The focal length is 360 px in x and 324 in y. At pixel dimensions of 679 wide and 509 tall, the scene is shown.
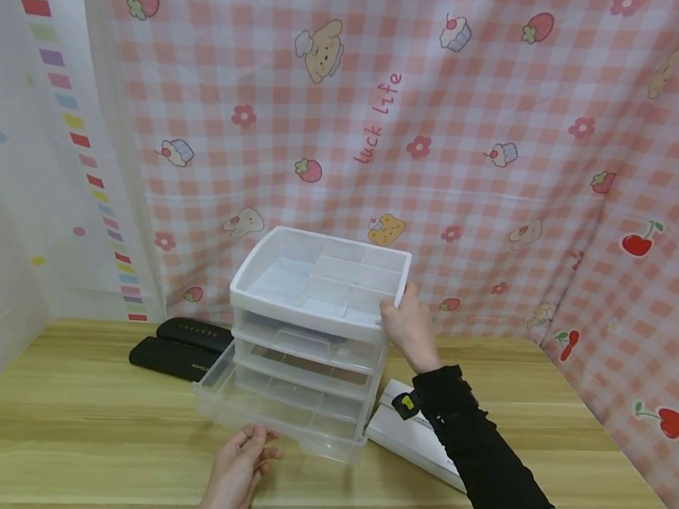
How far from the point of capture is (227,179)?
0.533 meters

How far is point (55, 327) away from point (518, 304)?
910 mm

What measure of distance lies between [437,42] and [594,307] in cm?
56.5

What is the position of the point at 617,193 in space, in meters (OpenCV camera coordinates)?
(0.453, -0.110, 0.603)

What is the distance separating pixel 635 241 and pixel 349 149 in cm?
49.3

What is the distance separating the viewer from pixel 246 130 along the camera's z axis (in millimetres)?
499

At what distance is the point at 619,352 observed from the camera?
60.1 cm

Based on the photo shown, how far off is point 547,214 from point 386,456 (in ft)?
1.674

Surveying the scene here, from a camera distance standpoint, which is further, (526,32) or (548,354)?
(548,354)

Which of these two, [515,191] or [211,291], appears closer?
[515,191]

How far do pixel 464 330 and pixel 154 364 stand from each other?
0.615 metres

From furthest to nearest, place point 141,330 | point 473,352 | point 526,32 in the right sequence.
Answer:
point 473,352, point 141,330, point 526,32

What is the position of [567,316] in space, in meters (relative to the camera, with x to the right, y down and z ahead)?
(0.448, 0.135, 0.724)

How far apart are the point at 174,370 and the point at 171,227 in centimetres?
27.8

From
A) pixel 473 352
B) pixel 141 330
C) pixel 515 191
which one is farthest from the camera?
pixel 473 352

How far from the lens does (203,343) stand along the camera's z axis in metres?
0.655

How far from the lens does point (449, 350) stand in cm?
75.5

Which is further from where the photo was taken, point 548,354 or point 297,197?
point 548,354

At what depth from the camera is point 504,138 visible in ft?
1.874

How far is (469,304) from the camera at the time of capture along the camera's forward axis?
0.734 m

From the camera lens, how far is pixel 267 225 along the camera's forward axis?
62.3 centimetres

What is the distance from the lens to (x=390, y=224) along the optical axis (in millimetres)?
647

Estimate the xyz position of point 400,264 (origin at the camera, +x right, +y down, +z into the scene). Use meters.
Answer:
(0.094, 0.018, 0.564)
